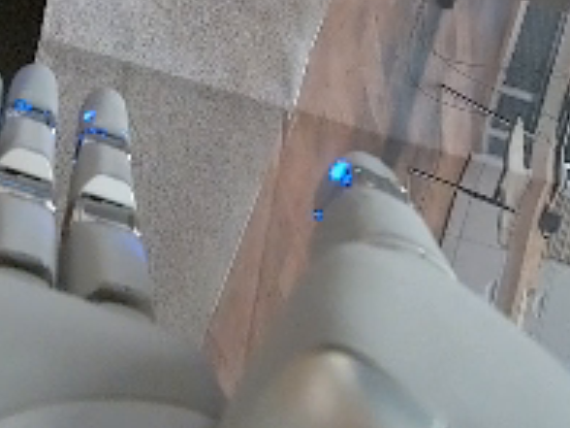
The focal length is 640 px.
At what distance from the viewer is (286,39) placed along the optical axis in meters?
0.484

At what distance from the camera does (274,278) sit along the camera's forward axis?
0.502m

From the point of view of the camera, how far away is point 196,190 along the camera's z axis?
472 mm

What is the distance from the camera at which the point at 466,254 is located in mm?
554

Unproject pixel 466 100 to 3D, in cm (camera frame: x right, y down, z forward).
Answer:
(13.5, -8.5, 54.2)

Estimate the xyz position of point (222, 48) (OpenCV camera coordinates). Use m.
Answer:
(-0.047, -0.113, 0.467)

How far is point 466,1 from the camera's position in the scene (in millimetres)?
533

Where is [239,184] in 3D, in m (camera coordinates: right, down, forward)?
(-0.036, -0.021, 0.483)

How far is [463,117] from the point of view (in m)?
0.542

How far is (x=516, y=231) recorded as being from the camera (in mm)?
567

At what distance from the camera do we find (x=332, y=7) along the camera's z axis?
49.5cm

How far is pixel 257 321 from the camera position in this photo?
501mm
